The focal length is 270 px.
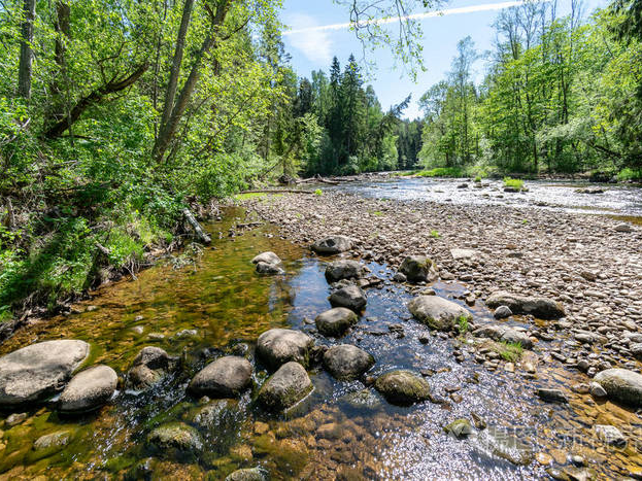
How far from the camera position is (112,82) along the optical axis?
8.03 metres

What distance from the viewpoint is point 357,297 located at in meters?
4.85

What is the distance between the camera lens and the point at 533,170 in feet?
97.9

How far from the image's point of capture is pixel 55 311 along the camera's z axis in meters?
4.73

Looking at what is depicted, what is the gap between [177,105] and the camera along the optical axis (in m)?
7.39

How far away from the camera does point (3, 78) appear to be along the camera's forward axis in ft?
15.8

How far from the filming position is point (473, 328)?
4.02m

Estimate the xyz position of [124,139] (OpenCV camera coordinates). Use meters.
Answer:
(-4.53, -2.32, 6.15)

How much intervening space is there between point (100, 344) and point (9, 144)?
3.20 m

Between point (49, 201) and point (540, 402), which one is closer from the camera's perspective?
point (540, 402)

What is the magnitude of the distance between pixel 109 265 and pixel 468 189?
78.1 ft

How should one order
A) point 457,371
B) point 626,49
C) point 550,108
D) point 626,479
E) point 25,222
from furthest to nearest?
point 550,108 → point 626,49 → point 25,222 → point 457,371 → point 626,479

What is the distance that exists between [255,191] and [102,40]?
13733 millimetres

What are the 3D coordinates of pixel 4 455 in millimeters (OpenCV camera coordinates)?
(-2859, 1945, 2384)

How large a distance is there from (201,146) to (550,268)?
32.9 ft

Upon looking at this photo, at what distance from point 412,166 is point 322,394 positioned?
263 feet

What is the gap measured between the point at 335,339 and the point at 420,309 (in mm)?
1489

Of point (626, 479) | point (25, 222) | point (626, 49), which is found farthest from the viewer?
point (626, 49)

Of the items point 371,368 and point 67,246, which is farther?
point 67,246

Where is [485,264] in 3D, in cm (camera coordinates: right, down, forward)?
(369, 53, 621)

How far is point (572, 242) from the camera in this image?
24.7 ft

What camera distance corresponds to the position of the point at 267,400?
2.90 m
